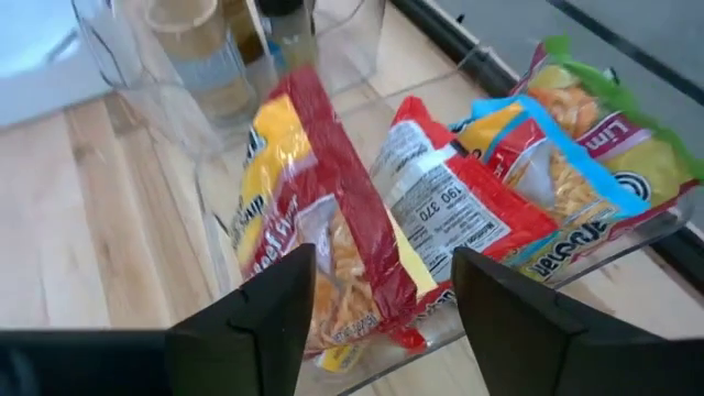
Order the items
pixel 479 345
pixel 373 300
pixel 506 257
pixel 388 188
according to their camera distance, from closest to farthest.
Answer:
pixel 479 345, pixel 373 300, pixel 506 257, pixel 388 188

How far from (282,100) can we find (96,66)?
1.093 ft

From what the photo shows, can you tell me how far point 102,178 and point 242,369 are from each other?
0.38 m

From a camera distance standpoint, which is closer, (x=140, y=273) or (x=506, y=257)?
(x=506, y=257)

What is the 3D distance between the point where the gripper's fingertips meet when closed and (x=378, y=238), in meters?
0.03

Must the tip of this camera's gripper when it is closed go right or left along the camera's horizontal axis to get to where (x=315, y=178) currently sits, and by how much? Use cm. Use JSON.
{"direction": "left", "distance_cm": 2.6}

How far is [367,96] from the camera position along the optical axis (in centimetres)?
38.1

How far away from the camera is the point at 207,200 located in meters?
0.33

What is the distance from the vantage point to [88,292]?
295 mm

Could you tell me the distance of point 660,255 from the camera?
0.928 feet

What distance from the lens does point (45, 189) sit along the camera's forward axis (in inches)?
13.62

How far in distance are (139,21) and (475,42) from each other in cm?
35.8

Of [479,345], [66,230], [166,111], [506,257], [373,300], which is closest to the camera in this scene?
[479,345]

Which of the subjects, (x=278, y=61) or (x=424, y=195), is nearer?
(x=424, y=195)

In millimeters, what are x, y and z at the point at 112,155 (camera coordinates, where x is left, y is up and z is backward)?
(245, 46, -362)

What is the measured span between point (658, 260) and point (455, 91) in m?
0.23

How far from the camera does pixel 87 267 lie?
0.30 m

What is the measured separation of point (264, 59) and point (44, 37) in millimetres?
314

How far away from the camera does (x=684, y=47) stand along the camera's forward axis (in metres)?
1.61

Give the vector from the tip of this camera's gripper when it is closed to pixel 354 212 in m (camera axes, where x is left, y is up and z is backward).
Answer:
(0.010, 0.014, -0.034)

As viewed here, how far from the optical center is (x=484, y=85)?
1.222ft

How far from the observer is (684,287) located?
271 mm

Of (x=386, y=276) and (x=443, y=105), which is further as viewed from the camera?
(x=443, y=105)

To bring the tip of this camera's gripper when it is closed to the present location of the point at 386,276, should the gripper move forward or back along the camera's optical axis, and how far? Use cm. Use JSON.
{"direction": "forward", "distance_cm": 2.9}

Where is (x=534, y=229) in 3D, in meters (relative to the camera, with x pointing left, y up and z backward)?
(-0.090, -0.014, -0.175)

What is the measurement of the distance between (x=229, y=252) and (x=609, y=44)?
2.02 meters

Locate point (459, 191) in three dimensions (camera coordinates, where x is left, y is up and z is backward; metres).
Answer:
(-0.059, 0.005, -0.196)
